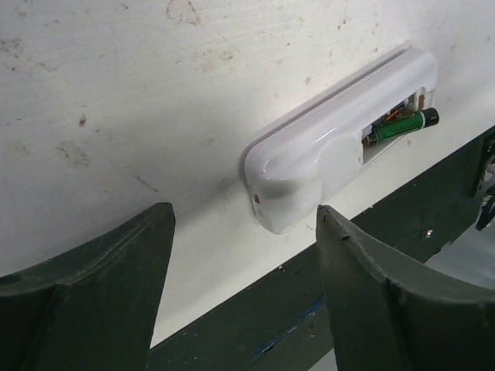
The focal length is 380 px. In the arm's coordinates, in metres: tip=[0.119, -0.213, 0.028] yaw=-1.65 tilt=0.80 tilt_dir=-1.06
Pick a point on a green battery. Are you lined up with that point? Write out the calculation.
Green battery: pixel (425, 119)
Where the gripper would land if it went straight down: (213, 189)
Offset right in the picture ~ 0.119 m
Offset up in the picture ~ 0.014 m
Picture right, in the arm's axes = (cos(yaw), sin(yaw)) = (cos(-1.65), sin(-1.65)) = (-0.079, -0.997)
Picture up, in the arm's axes = (-sin(yaw), cos(yaw)) = (0.997, -0.079)
Move = offset right * picture right + offset up * picture up = 0.119 * (-0.079, -0.997) + 0.014 * (0.997, -0.079) = (0.005, -0.120) m
Goal = tip + move = (0.119, -0.213) + (0.005, -0.120) = (0.124, -0.333) m
Length of the move = sqrt(0.005**2 + (-0.120)**2) = 0.120 m
Lined up (within 0.02 m)? 0.120 >= 0.02, so no
